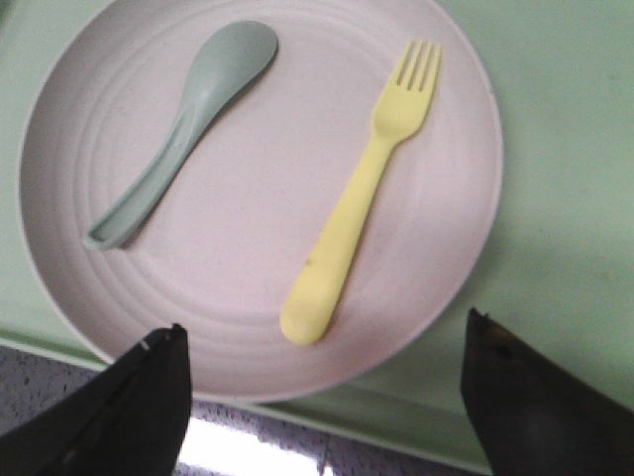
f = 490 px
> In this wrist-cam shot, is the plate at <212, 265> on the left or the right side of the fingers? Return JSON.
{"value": "left"}
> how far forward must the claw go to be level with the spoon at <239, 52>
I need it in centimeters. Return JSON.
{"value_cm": 17.2}
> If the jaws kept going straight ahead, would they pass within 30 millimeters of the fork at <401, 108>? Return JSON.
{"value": false}
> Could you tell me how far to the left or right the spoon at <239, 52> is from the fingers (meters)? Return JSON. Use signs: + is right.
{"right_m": -0.043}
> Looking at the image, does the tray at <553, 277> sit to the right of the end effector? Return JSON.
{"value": true}
